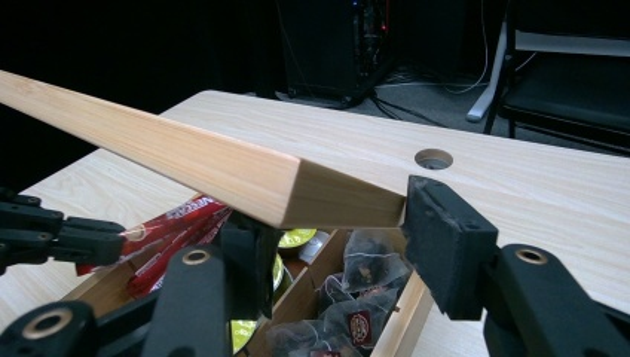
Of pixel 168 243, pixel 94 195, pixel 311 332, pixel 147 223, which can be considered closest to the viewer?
pixel 311 332

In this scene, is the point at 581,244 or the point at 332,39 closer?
the point at 581,244

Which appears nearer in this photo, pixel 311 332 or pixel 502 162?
pixel 311 332

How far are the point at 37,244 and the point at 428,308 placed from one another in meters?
0.284

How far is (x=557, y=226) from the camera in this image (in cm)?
32.7

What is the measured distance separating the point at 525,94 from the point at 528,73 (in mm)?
165

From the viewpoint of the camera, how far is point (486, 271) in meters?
0.071

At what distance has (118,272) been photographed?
26.3 cm

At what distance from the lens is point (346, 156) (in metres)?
0.470

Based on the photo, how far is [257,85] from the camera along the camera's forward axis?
195.2 centimetres

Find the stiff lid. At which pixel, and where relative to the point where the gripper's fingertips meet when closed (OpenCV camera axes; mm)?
[170,159], offset (-42, -11, -39)

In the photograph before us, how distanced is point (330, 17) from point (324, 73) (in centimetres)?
30.9

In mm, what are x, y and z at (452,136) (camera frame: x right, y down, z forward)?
(206, -63, 481)

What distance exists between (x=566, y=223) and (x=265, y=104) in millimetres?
514

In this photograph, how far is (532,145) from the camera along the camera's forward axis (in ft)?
1.437

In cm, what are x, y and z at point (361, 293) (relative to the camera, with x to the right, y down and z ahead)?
(3.5, 8.5, 23.6)

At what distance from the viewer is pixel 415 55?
2179mm

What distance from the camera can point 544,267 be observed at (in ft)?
0.210
